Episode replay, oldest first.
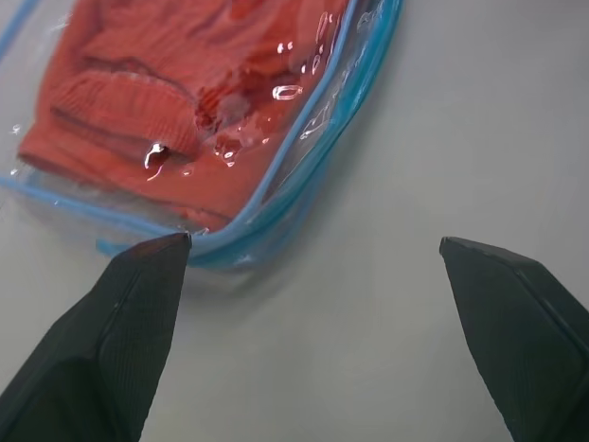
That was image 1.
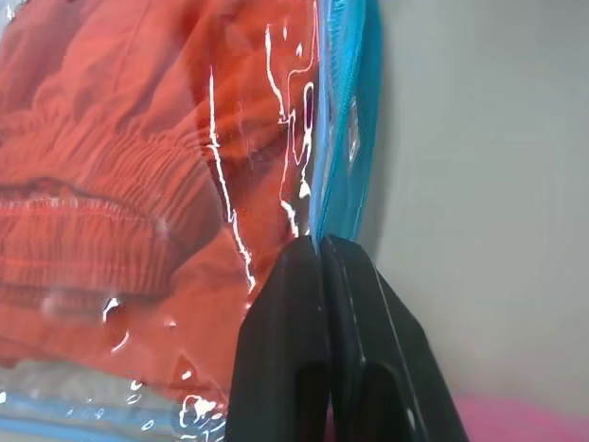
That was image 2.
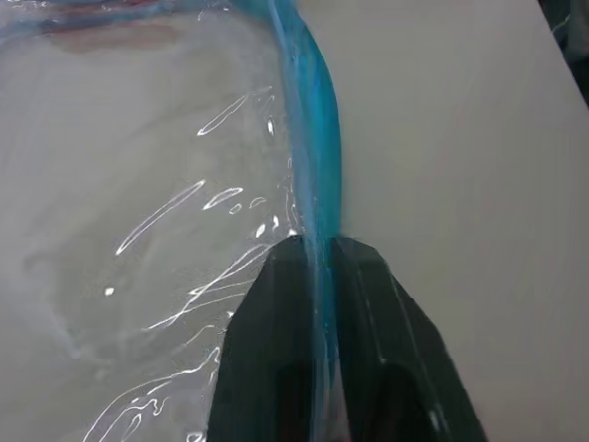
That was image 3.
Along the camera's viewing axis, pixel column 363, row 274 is 7.4 cm out.
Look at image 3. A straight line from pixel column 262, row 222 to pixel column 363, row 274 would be 5.0 cm long.
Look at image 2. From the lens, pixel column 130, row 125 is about 14.9 cm away.
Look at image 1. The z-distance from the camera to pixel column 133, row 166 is 17.3 cm.
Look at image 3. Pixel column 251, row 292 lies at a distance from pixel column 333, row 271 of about 1.9 cm.
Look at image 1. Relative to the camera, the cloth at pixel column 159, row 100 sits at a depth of 17.3 cm.
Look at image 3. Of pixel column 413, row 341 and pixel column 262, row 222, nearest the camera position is pixel column 413, row 341.
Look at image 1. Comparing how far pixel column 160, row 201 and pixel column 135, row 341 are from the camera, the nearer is pixel column 135, row 341.
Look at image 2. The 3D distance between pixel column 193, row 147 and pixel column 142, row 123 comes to 3.1 cm.
